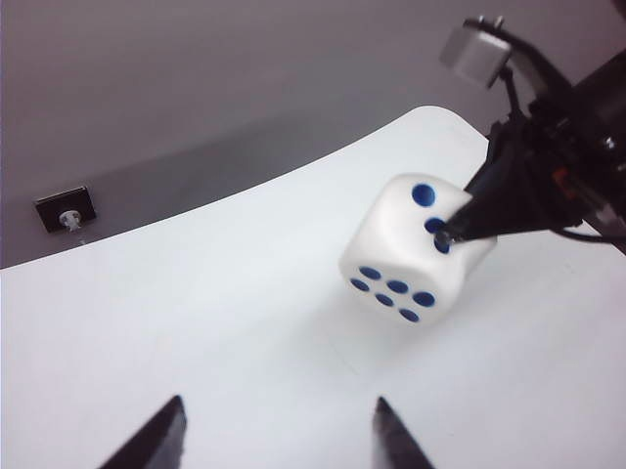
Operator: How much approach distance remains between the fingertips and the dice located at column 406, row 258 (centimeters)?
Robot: Roughly 16.7 centimeters.
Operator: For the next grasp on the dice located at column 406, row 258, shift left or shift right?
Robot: Going by the photo, right.
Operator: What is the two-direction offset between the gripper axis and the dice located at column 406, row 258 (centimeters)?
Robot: Move 6.0 centimeters right and 6.5 centimeters down.
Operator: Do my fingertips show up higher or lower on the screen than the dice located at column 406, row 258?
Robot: In the picture, the fingertips appear lower than the dice located at column 406, row 258.
